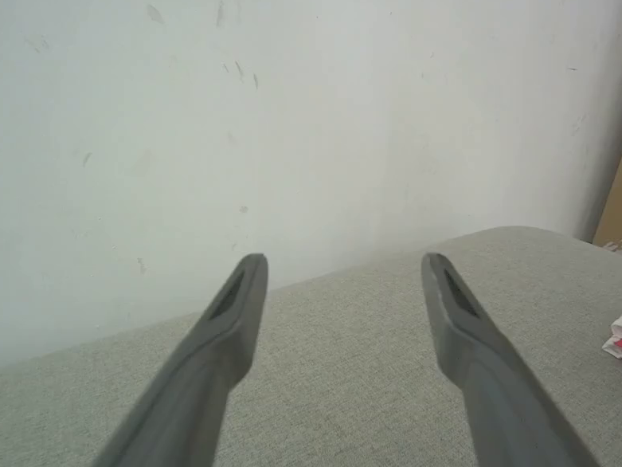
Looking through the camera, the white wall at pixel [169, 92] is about forty-four centimetres away.
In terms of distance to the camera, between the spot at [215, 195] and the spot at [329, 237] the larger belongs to the spot at [329, 237].
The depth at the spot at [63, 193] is forty-three centimetres.
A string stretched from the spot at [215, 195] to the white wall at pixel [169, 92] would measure thirteen centimetres.
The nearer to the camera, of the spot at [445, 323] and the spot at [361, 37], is the spot at [445, 323].
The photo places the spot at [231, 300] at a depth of nine centimetres.
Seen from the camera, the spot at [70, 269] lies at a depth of forty-six centimetres.
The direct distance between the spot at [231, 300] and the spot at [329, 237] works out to fifty-two centimetres.
